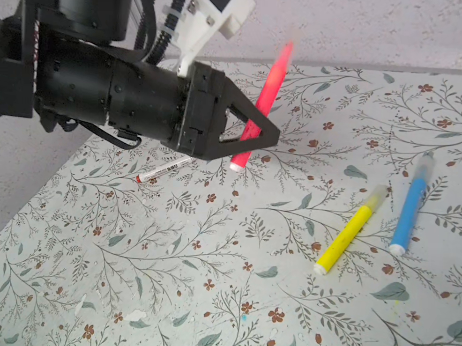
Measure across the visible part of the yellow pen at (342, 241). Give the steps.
Actual size ≈ 14.0 cm
Opposite edges: (317, 273), (386, 186)
Size in pixels = √((386 - 317)² + (273 - 186)²) = 111 px
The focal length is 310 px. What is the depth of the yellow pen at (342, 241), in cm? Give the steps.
Distance = focal length × actual size / size in pixels = 310 × 14.0 / 111 = 39.1 cm
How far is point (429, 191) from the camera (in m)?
0.378
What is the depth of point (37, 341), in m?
0.451
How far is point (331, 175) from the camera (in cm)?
44.0
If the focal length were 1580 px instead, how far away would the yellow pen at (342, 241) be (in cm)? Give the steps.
Distance = focal length × actual size / size in pixels = 1580 × 14.0 / 111 = 199.3 cm
